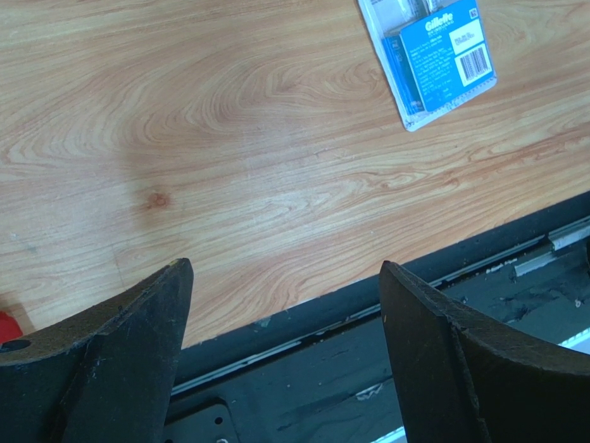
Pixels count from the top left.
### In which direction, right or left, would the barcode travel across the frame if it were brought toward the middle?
left

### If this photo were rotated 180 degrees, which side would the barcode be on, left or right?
left

